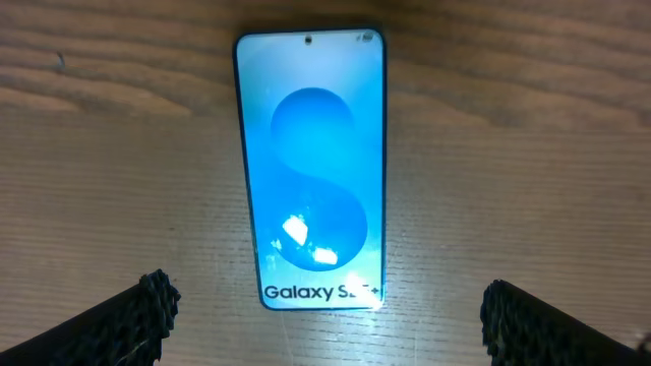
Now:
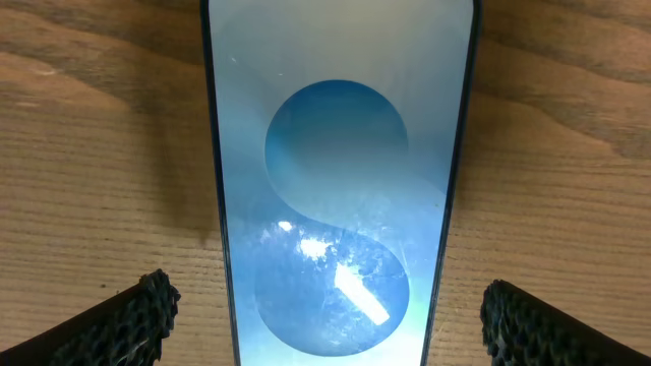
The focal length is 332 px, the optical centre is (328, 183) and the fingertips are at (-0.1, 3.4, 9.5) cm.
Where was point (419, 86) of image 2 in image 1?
[356, 88]
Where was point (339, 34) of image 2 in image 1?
[309, 61]
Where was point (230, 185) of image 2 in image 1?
[251, 153]
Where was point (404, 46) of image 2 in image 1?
[345, 66]
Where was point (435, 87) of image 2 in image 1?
[366, 88]
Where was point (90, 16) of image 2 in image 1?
[171, 62]
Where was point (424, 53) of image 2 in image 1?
[357, 69]
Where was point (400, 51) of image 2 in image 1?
[343, 69]
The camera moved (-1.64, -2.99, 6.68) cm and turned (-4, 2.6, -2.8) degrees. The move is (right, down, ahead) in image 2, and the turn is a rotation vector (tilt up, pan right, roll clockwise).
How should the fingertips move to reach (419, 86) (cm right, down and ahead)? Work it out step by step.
Match in image 1: (356, 88)
Lens distortion: small
With the camera's turn undone = (356, 88) rotated by (4, -2.6, 2.8) degrees = (347, 64)
Parallax in x = 347 - 419 = -72 px
Pixels from centre = 347 - 328 = 19 px
Depth = (focal length · move right - pixels from centre · move ahead) / parallax = (332 · (-1.64) - 19 · 6.68) / (-72) = (-544.48 - 126.92) / (-72) = -671.4 / (-72) = 9.3 cm
Right of the camera = (x - centre x) · depth / focal length = (419 - 328) · 9.3 / 332 = 2.5 cm
Down from the camera = (y - centre y) · depth / focal length = (86 - 183) · 9.3 / 332 = -2.7 cm
From the fingertips = (right, down, depth) - fingertips = (2.5, -2.7, 9.3) - (-0.1, 3.4, 9.5) = (2.6, -6.1, -0.2) cm
Between the fingers? no
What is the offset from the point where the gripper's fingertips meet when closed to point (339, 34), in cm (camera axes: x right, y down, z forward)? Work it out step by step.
Match in image 1: (309, 61)
Lens distortion: small
With the camera's turn undone = (309, 61) rotated by (4, -2.6, 2.8) degrees = (300, 32)
Parallax in x = 300 - 339 = -39 px
Pixels from centre = 300 - 328 = -28 px
Depth = (focal length · move right - pixels from centre · move ahead) / parallax = (332 · (-1.64) - (-28) · 6.68) / (-39) = (-544.48 - (-187.04)) / (-39) = -357.44 / (-39) = 9.2 cm
Right of the camera = (x - centre x) · depth / focal length = (339 - 328) · 9.2 / 332 = 0.3 cm
Down from the camera = (y - centre y) · depth / focal length = (34 - 183) · 9.2 / 332 = -4.1 cm
From the fingertips = (right, down, depth) - fingertips = (0.3, -4.1, 9.2) - (-0.1, 3.4, 9.5) = (0.4, -7.5, -0.3) cm
Between the fingers? no
